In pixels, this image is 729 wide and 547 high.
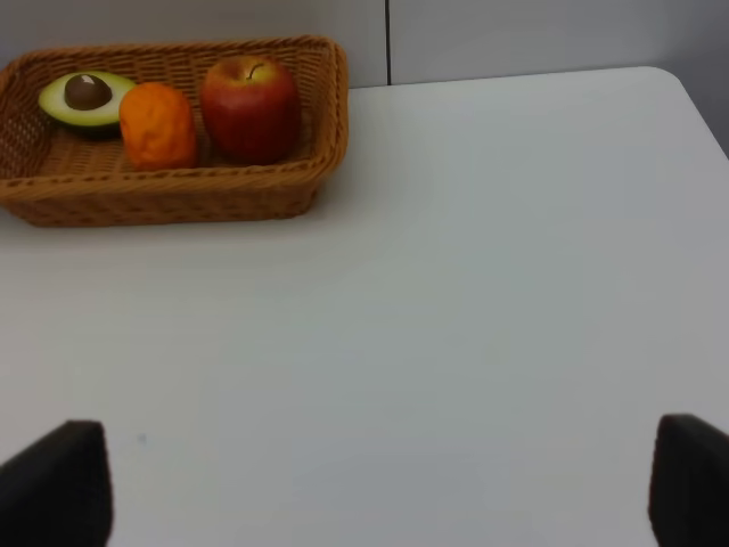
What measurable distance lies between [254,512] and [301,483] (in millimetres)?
30

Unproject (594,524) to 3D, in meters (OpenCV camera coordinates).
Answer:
(0.122, 0.131, 0.369)

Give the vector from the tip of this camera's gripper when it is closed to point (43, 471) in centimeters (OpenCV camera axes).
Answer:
(-4.9, -0.4, -2.3)

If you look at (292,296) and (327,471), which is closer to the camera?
(327,471)

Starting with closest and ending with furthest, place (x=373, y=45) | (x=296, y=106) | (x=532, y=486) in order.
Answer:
(x=532, y=486) < (x=296, y=106) < (x=373, y=45)

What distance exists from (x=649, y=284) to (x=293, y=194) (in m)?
0.26

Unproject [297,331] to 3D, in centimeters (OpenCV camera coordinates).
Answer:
(-4.6, 3.6, 47.3)

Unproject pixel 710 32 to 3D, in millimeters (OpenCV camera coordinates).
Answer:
(326, -232, 652)

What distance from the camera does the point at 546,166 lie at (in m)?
0.58

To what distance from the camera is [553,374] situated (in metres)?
0.44

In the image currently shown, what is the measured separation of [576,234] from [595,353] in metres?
0.11

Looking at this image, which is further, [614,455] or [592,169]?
[592,169]

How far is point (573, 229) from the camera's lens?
1.725ft

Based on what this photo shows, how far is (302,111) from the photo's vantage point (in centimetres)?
62.2

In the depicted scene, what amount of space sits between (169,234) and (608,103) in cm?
41.2

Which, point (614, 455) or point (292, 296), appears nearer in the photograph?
point (614, 455)

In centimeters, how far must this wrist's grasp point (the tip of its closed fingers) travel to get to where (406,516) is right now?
27.8

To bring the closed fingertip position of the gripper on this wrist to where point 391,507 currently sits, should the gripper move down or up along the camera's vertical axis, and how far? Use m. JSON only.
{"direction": "down", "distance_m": 0.096}

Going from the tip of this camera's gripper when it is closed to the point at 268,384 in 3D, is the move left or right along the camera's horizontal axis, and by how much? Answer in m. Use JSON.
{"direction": "left", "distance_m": 0.066}

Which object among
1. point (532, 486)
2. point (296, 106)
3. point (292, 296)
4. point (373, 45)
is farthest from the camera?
point (373, 45)

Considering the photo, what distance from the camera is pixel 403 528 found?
37.4cm

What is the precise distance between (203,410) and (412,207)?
0.23 m

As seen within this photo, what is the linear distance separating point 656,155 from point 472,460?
33.3cm

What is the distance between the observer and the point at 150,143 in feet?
1.70

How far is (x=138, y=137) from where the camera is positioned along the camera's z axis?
51.6 cm

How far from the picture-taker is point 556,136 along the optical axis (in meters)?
0.61

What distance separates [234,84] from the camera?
527 mm
